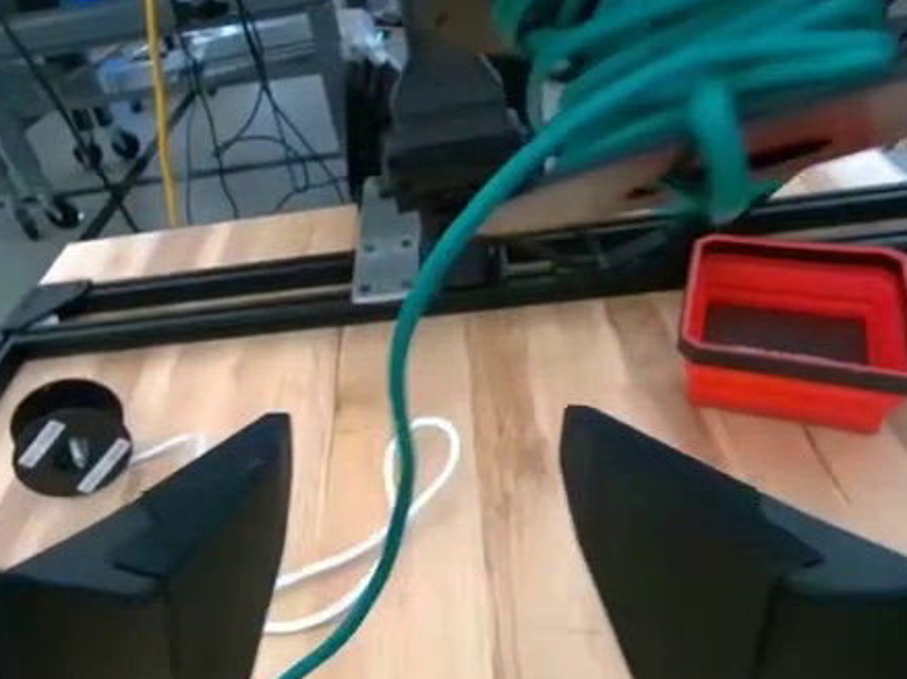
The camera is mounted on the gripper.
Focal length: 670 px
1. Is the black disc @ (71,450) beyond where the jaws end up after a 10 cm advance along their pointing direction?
Yes
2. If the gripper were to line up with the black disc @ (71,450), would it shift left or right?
Relative to my fingers, the black disc @ (71,450) is on my left.
